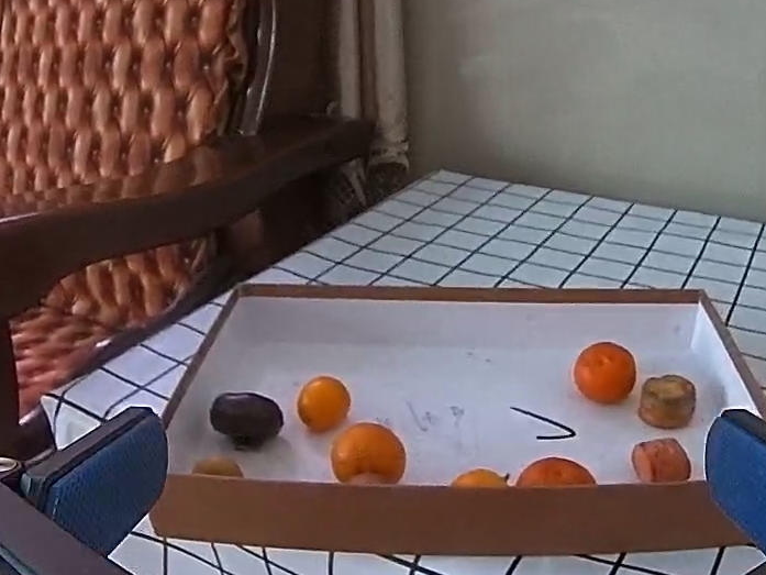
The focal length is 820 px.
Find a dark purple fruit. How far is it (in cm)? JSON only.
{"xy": [247, 418], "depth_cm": 45.1}
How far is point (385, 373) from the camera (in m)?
0.538
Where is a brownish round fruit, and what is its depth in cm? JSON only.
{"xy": [546, 473], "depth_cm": 39.1}
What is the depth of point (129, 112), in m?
0.899
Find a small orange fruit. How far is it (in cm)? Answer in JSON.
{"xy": [369, 453], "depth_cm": 41.5}
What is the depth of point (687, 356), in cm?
54.9
